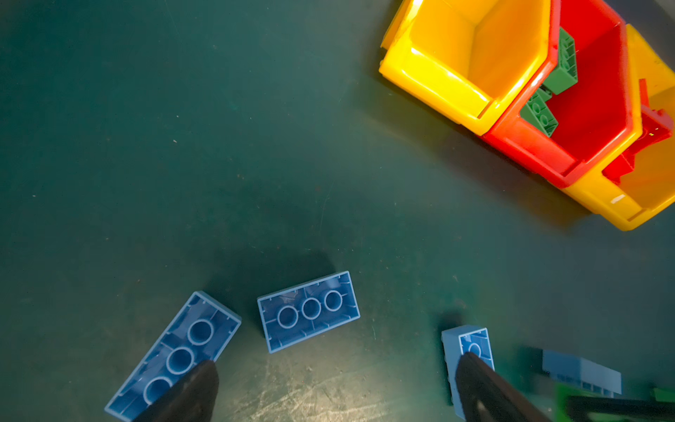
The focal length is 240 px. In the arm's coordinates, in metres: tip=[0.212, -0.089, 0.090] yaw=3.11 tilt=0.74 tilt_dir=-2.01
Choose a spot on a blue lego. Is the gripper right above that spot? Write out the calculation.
Blue lego: pixel (301, 311)
Going straight down, the gripper lands at: (296, 333)
Error right in the image: about 0.003 m
Error up in the image: about 0.013 m
Image right, in the arm's axes = (cos(yaw), sin(yaw)) = (cos(3.11), sin(3.11)) = (-1.000, 0.032)
Image up, in the arm's axes = (-sin(yaw), cos(yaw)) = (-0.032, -1.000)
Move = error right * image right + error up * image up = 0.003 * (-1.000, 0.032) + 0.013 * (-0.032, -1.000) = (-0.003, -0.013) m
New position = tip + move = (0.212, -0.089) + (-0.003, -0.013) = (0.209, -0.102) m
Distance to move = sqrt((-0.003)^2 + (-0.013)^2) = 0.013 m
Lined up (within 0.02 m)? 0.013 < 0.02, so yes
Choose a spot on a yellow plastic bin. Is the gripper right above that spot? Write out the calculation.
Yellow plastic bin: pixel (467, 50)
Going straight down, the gripper lands at: (296, 333)
Error right in the image: about 0.202 m
Error up in the image: about 0.283 m
Image right, in the arm's axes = (cos(yaw), sin(yaw)) = (cos(3.11), sin(3.11)) = (-1.000, 0.032)
Image up, in the arm's axes = (-sin(yaw), cos(yaw)) = (-0.032, -1.000)
Move = error right * image right + error up * image up = 0.202 * (-1.000, 0.032) + 0.283 * (-0.032, -1.000) = (-0.211, -0.277) m
New position = tip + move = (0.212, -0.089) + (-0.211, -0.277) = (0.001, -0.366) m
Distance to move = sqrt((-0.211)^2 + (-0.277)^2) = 0.348 m
Lined up (within 0.02 m)? 0.348 >= 0.02, so no
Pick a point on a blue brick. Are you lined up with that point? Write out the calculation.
Blue brick: pixel (570, 370)
Going straight down, the gripper lands at: (296, 333)
Error right in the image: about 0.262 m
Error up in the image: about -0.048 m
Image right, in the arm's axes = (cos(yaw), sin(yaw)) = (cos(3.11), sin(3.11)) = (-1.000, 0.032)
Image up, in the arm's axes = (-sin(yaw), cos(yaw)) = (-0.032, -1.000)
Move = error right * image right + error up * image up = 0.262 * (-1.000, 0.032) + (-0.048) * (-0.032, -1.000) = (-0.260, 0.056) m
New position = tip + move = (0.212, -0.089) + (-0.260, 0.056) = (-0.048, -0.033) m
Distance to move = sqrt((-0.260)^2 + 0.056^2) = 0.266 m
Lined up (within 0.02 m)? 0.266 >= 0.02, so no
